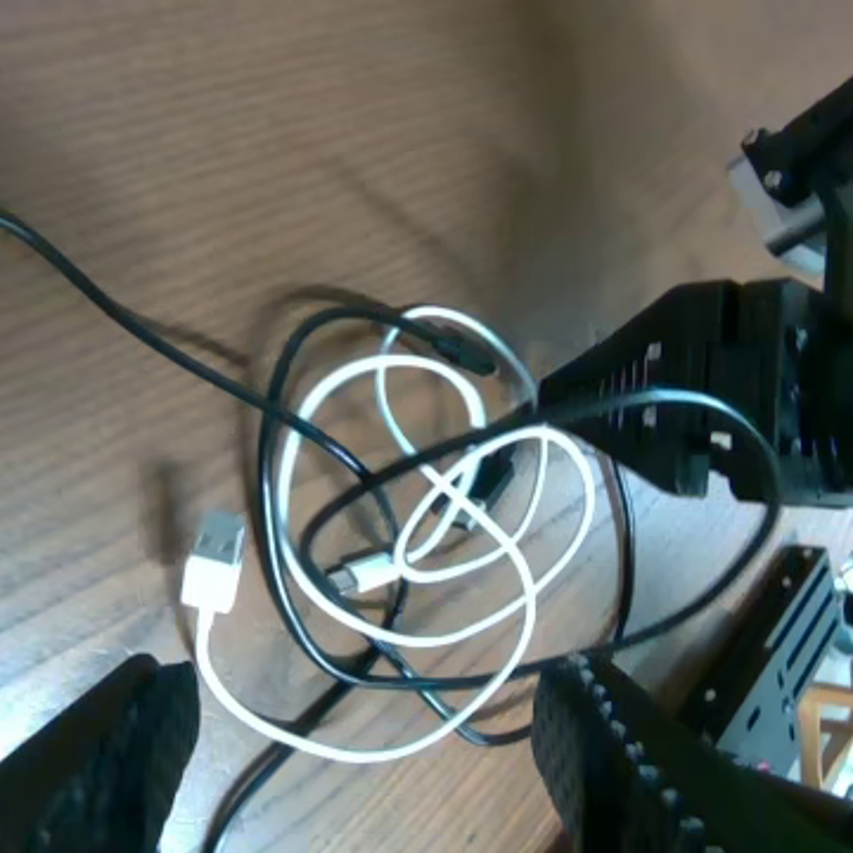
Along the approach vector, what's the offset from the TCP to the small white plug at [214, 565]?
about 9.6 cm
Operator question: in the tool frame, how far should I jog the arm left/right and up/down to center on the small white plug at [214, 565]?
left: 4.1 cm / down: 5.0 cm
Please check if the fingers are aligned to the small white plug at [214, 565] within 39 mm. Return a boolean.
false
